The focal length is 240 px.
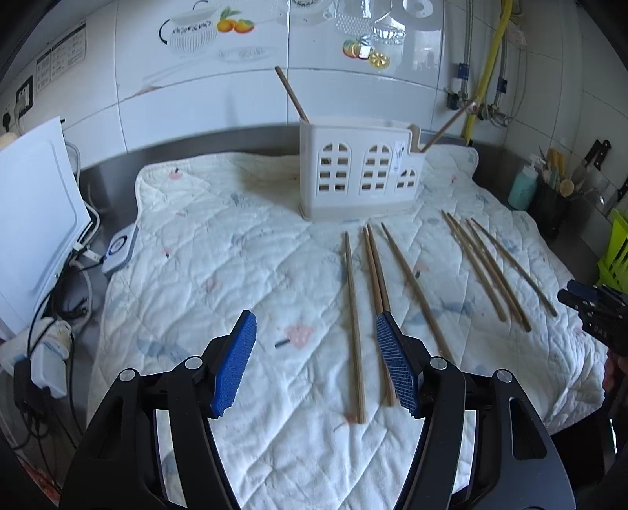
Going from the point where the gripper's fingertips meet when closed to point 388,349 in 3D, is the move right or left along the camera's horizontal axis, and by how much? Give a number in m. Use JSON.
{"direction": "right", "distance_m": 0.030}

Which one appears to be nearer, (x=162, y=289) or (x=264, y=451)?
(x=264, y=451)

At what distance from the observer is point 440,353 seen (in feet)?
0.658

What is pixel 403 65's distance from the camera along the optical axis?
36.2 cm

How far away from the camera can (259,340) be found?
0.209 metres

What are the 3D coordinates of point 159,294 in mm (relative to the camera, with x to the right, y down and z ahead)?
(-182, 47, 236)

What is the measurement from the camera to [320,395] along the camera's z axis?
0.174 metres

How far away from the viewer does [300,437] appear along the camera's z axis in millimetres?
145

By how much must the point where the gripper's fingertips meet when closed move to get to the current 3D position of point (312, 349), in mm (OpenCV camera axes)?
(-3, 51, 75)

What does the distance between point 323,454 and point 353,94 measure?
0.535 m

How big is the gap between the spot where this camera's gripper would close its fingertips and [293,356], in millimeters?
90

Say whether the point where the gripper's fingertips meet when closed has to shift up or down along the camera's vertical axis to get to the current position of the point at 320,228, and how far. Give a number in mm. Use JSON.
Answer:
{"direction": "up", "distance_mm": 71}

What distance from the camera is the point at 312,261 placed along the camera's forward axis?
0.291 m

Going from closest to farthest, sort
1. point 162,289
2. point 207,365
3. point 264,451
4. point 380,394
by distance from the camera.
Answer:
point 207,365 < point 264,451 < point 380,394 < point 162,289

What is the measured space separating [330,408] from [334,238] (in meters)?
0.216

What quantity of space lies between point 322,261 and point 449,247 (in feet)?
0.641

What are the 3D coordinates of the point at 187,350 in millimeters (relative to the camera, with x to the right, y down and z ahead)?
(-121, 91, 191)

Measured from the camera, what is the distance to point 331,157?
298 mm

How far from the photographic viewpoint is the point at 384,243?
12.73 inches

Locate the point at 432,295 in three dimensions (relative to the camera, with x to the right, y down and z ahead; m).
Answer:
(0.135, 0.049, 0.256)

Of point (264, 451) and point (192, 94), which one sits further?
point (192, 94)

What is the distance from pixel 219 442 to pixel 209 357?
12.9 cm

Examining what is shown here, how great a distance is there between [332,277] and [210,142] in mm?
325

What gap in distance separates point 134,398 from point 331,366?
17.0cm

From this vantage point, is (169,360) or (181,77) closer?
(169,360)

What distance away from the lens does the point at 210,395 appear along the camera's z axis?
6.1 centimetres

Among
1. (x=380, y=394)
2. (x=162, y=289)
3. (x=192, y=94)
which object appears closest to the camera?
(x=380, y=394)
